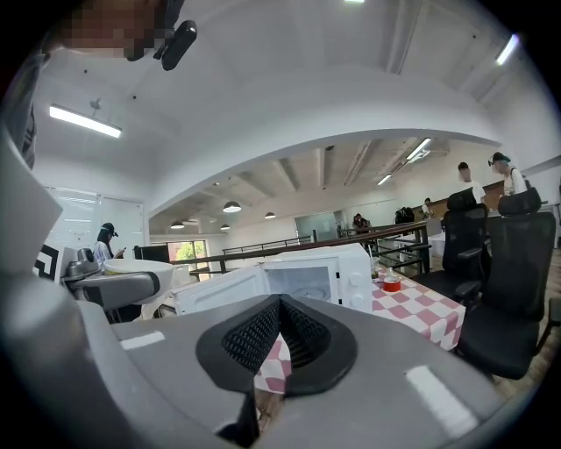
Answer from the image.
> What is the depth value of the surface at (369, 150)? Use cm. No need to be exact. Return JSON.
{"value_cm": 337}
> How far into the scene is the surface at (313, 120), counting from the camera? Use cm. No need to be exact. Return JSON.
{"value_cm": 138}
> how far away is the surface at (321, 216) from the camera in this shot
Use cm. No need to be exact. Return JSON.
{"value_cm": 593}
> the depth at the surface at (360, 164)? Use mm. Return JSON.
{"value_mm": 4261}
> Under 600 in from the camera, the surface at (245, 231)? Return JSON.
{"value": true}
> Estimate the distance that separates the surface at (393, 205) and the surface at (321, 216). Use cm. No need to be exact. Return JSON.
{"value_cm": 334}
